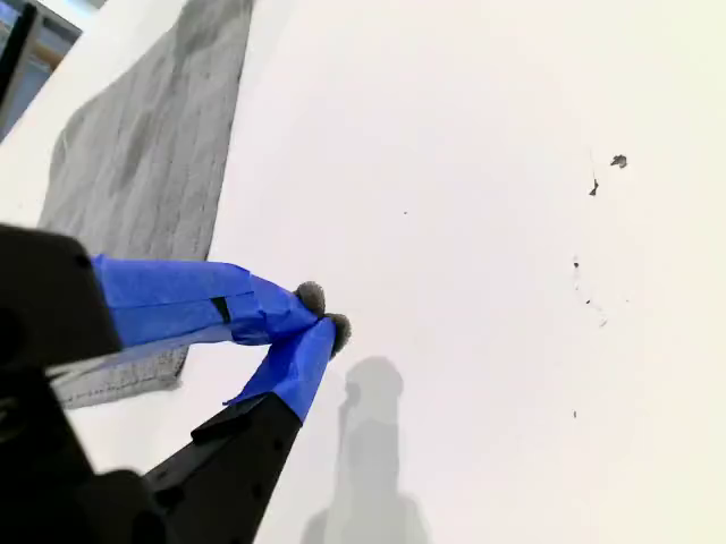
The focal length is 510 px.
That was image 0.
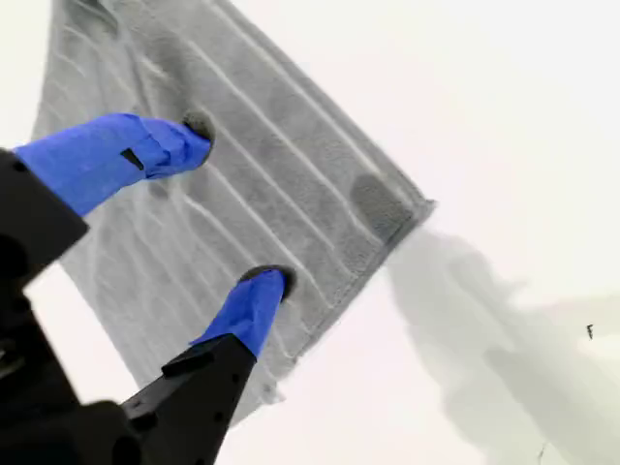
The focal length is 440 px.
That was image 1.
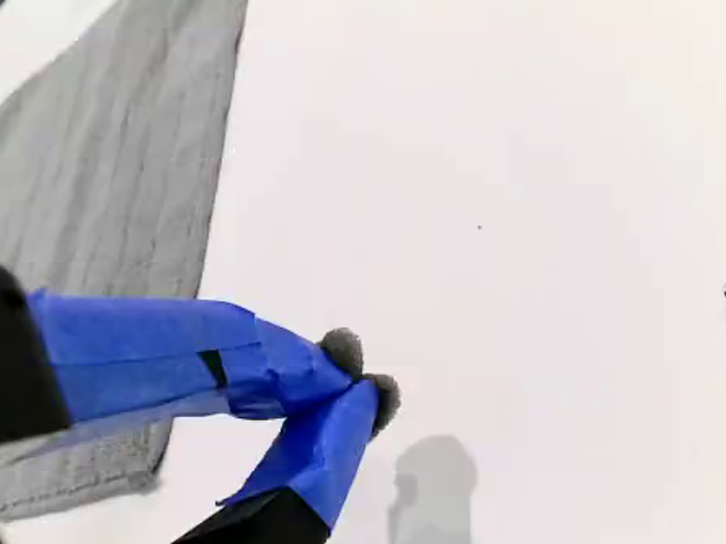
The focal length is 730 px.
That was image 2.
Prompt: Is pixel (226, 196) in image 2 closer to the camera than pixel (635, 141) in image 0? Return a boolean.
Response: false

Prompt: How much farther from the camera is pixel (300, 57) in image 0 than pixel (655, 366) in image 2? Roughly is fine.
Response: 136 mm

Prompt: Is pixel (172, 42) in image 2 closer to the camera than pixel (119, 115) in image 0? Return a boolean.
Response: true

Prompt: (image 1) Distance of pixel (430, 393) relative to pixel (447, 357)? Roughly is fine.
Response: 19 mm

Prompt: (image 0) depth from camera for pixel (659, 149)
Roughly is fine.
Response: 127 mm

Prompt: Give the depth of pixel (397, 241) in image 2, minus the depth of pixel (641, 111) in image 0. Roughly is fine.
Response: 64 mm

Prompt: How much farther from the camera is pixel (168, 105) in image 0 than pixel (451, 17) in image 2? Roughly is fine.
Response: 152 mm

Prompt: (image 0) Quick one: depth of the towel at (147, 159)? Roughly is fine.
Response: 361 mm

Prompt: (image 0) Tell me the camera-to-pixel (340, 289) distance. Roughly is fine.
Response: 187 mm

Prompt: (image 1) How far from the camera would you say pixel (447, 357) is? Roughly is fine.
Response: 180 mm

